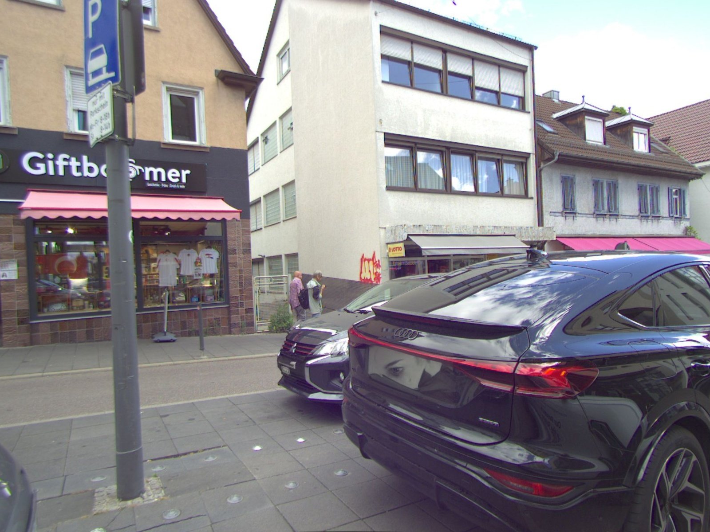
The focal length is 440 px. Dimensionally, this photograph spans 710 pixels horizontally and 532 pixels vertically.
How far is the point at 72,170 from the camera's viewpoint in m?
9.65

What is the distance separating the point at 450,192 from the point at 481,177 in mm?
2149

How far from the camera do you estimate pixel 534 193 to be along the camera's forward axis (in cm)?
1809

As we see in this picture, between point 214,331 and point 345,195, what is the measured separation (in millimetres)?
6924

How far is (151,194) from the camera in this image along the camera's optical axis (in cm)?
1057

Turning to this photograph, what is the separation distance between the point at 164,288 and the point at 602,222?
1950 cm

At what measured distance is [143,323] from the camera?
421 inches

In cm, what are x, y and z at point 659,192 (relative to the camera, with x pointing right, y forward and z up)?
(1619, 2345, 379)

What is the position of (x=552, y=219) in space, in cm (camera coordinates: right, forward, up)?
(855, 1899, 194)

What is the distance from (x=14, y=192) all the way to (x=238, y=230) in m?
4.89

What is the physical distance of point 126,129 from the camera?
2834 mm

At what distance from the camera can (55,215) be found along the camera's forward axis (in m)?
9.89

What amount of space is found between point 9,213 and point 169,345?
14.2 ft

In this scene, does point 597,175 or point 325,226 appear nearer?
point 325,226

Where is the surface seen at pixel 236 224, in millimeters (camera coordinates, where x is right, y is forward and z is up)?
(-3223, 11808, 1088)

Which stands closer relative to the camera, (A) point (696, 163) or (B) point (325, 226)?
(B) point (325, 226)

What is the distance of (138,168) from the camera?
34.2ft

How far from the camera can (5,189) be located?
9273 millimetres

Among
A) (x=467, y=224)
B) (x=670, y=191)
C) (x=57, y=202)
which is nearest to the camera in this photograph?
(x=57, y=202)

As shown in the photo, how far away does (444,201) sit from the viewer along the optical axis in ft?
51.8

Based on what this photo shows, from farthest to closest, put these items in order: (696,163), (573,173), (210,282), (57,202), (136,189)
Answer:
(696,163)
(573,173)
(210,282)
(136,189)
(57,202)

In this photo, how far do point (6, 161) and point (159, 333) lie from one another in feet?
15.6

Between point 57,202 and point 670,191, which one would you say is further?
point 670,191
